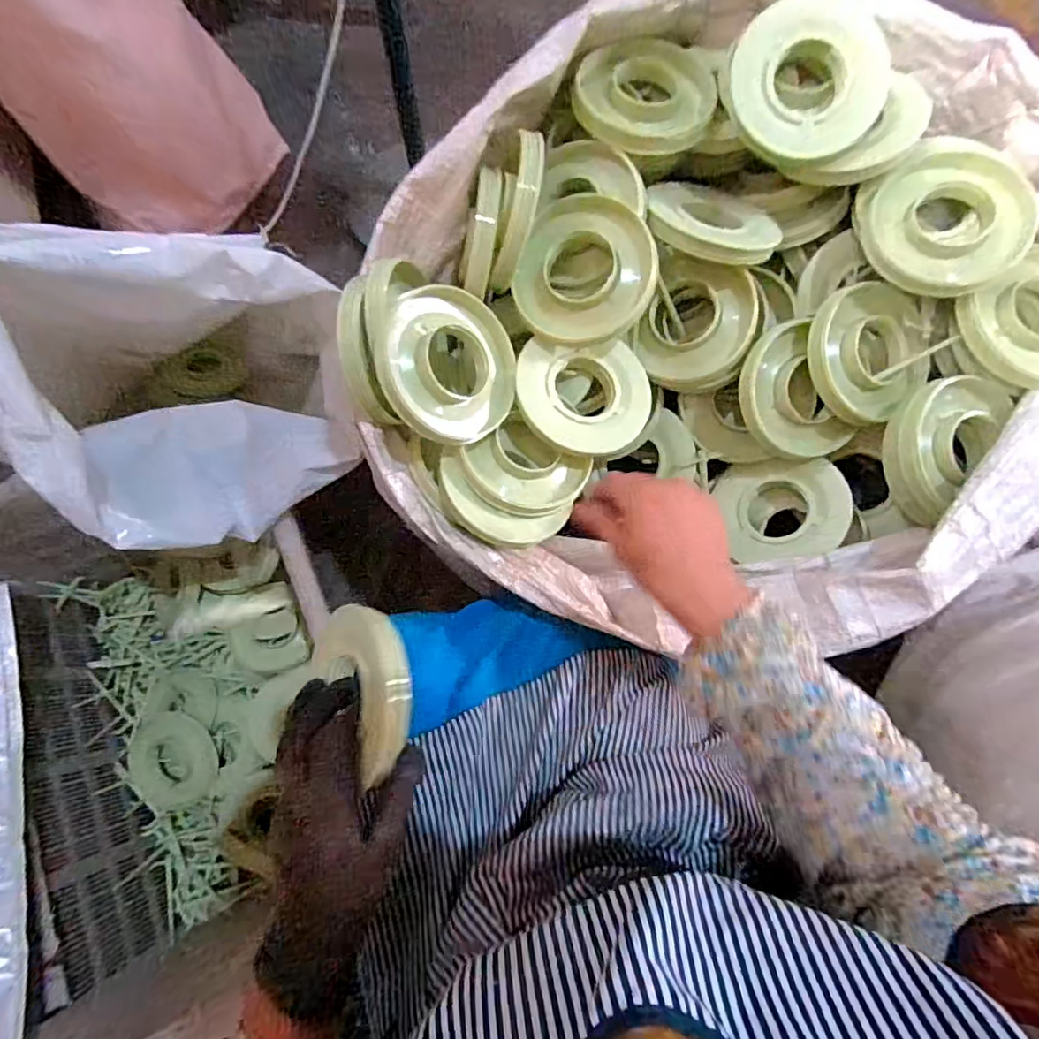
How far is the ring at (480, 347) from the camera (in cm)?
46.8
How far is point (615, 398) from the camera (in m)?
0.49
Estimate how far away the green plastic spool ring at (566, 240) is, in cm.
49.0
